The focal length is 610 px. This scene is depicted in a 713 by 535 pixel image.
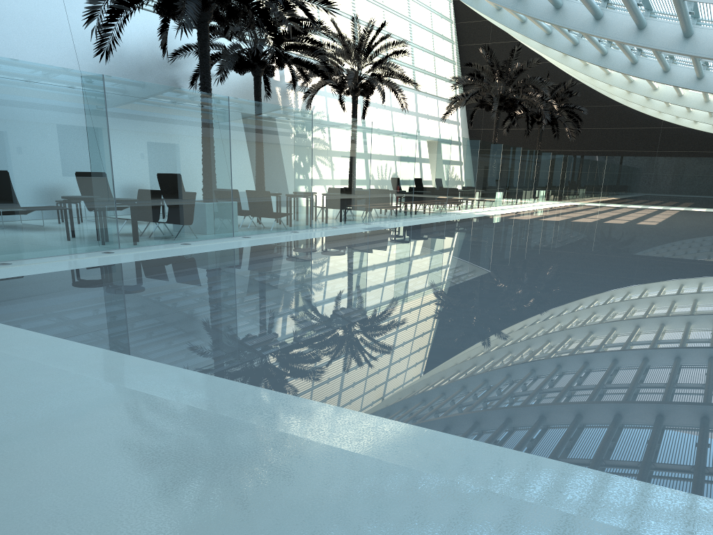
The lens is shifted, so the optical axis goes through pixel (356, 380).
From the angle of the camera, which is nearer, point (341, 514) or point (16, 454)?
point (341, 514)

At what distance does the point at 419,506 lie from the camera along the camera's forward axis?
2.60 meters

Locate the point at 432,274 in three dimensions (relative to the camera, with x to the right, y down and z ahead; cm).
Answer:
(111, -157, 895)

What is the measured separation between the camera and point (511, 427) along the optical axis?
11.7 ft

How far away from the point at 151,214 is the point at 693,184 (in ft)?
106

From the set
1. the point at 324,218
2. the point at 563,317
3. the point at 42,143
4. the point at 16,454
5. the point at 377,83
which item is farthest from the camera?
the point at 377,83

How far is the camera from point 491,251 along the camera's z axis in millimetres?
11815

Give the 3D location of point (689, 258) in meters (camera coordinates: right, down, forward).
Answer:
(6.42, -2.34, 11.70)

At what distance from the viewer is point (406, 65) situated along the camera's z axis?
1273 inches

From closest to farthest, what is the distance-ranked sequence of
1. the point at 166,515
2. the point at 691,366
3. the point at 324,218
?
1. the point at 166,515
2. the point at 691,366
3. the point at 324,218

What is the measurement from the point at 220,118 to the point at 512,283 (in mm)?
6802

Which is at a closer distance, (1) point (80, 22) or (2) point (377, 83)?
(1) point (80, 22)

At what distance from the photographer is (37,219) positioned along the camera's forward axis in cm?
886

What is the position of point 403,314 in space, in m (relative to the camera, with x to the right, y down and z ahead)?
(0.49, -0.69, 6.33)

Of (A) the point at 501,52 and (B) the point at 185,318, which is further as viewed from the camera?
(A) the point at 501,52

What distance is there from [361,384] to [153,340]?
6.50 ft

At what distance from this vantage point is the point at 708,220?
78.5 feet

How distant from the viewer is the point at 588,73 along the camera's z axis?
80.0 ft

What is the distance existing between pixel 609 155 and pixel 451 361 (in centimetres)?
3676

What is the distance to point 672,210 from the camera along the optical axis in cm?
3191

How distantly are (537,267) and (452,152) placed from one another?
12.9m

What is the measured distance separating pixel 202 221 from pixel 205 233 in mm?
234

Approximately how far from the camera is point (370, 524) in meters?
2.45
